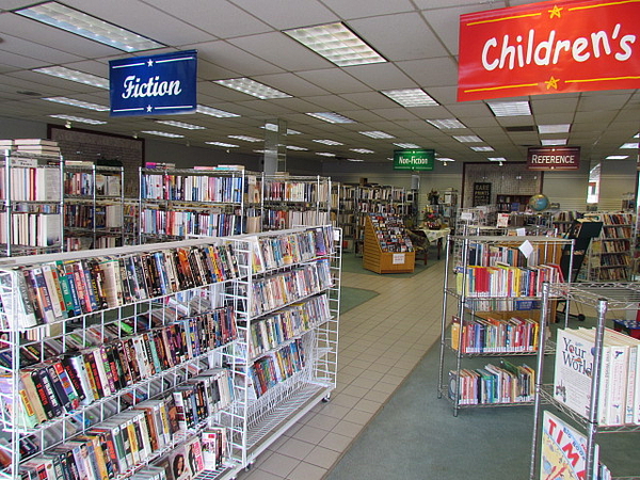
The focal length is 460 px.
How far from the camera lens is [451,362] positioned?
17.4ft

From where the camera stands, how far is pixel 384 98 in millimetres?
6848

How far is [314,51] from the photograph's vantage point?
15.4 feet

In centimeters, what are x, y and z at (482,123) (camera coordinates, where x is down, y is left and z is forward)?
(-222, -310, 868)

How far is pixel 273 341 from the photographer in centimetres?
342

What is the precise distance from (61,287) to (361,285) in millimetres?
7948

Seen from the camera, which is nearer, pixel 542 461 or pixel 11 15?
pixel 542 461

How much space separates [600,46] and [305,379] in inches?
135

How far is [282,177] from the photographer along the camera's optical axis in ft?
26.2

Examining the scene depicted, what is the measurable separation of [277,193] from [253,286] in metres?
4.78

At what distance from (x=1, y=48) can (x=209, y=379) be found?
463cm

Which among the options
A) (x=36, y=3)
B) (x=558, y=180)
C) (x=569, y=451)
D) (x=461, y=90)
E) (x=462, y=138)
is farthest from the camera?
(x=558, y=180)

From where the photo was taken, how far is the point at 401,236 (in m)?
11.5

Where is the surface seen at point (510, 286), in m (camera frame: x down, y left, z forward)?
(0.41, -1.70, 4.07)

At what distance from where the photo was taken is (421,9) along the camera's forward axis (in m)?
3.49

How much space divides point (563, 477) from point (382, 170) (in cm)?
1904

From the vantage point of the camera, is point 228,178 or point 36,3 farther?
point 228,178

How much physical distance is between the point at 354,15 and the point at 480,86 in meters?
1.35

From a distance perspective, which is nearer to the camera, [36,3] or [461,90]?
[461,90]

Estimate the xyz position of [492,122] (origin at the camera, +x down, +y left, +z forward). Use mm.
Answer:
(-2203, -3219, 8523)

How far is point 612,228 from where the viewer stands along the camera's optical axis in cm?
1102

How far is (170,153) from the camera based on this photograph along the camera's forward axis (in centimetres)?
1467

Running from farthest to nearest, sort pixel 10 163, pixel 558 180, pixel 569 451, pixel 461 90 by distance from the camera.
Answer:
pixel 558 180 → pixel 10 163 → pixel 461 90 → pixel 569 451
